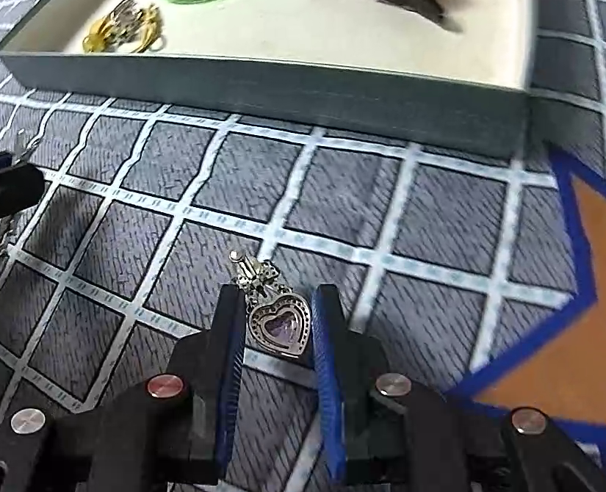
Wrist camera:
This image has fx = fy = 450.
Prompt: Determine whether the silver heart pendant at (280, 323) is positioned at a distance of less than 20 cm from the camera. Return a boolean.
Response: true

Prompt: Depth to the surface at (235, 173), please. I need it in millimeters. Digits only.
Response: 175

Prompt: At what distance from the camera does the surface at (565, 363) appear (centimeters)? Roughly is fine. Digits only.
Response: 12

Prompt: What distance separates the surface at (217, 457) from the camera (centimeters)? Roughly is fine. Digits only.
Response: 7

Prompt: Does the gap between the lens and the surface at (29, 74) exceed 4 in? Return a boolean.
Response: true

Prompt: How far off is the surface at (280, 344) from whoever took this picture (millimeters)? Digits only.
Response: 136

